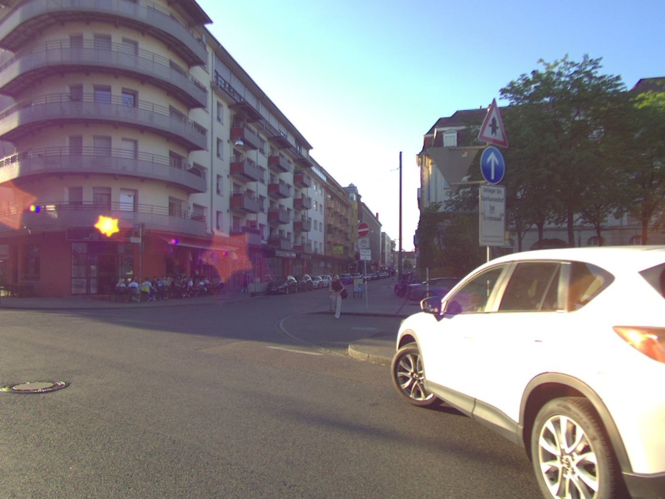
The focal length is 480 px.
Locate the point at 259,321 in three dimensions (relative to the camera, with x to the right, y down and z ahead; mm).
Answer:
(-2584, 2446, 16532)

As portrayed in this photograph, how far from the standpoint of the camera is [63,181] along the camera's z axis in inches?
989

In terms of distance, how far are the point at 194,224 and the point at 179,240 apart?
137 cm

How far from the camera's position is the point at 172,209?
31.3 m

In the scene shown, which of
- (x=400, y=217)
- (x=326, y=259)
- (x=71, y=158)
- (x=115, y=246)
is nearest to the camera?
(x=71, y=158)

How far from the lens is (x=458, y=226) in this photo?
28151mm

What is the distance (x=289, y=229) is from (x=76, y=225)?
3399 cm

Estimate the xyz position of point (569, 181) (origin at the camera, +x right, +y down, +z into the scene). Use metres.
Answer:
(12.54, -3.50, 27.32)

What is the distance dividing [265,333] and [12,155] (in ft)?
83.9

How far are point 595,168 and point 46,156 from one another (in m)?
30.2

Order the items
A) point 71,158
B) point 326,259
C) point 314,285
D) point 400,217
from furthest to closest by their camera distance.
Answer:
point 326,259, point 314,285, point 400,217, point 71,158

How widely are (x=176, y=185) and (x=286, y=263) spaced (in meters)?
27.8

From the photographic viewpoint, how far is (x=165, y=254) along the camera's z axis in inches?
1135

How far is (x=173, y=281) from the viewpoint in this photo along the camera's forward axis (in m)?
26.6

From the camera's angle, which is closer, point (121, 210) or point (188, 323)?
point (188, 323)

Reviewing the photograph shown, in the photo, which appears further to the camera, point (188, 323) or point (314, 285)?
point (314, 285)

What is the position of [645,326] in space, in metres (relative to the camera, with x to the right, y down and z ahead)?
(1.61, 0.39, 2.69)

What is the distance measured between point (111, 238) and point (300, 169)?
39510mm

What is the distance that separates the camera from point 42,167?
2394cm

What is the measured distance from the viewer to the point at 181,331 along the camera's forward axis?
1255cm

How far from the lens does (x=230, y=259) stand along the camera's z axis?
39.2 m

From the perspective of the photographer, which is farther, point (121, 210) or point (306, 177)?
point (306, 177)

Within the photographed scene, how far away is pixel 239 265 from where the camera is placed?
41144 millimetres
